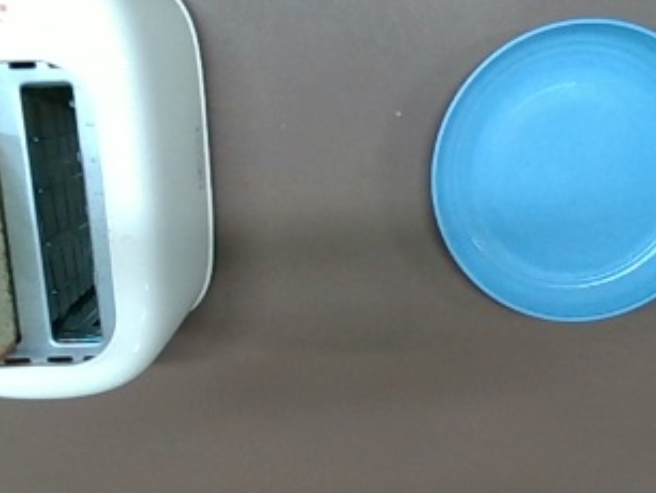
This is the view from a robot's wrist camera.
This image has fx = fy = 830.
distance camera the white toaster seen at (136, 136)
~41.0 centimeters

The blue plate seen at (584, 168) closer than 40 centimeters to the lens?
no

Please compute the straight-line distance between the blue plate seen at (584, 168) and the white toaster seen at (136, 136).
~30.2 centimeters

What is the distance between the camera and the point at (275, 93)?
~55.4 centimeters

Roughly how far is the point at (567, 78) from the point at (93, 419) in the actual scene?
~41.0 centimeters

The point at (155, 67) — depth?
~43.1 centimeters

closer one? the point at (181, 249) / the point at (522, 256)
the point at (181, 249)

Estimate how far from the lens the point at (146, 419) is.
~60.9 centimeters

